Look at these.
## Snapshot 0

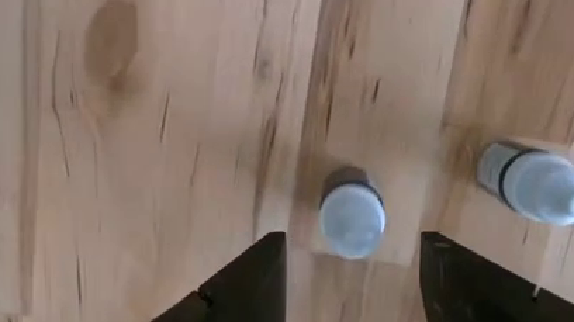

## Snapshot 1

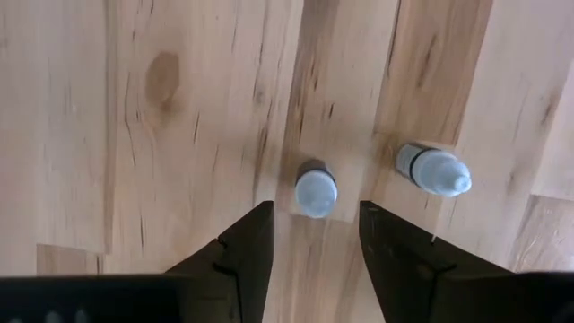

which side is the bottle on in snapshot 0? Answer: right
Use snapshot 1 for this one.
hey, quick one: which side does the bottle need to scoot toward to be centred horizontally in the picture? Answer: left
